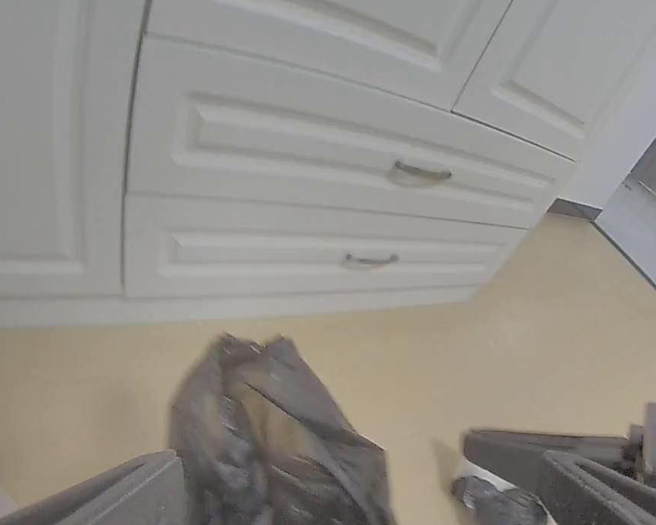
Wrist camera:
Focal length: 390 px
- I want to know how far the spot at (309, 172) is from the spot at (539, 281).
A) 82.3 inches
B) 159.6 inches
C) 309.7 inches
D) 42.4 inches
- D
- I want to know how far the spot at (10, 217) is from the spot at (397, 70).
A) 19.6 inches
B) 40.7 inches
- A
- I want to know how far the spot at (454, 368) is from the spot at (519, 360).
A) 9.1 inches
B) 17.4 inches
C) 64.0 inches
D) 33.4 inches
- A
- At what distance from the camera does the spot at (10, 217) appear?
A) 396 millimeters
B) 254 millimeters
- A
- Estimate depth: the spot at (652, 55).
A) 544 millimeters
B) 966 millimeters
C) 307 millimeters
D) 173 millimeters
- A
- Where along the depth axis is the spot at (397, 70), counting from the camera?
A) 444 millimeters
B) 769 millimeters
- A
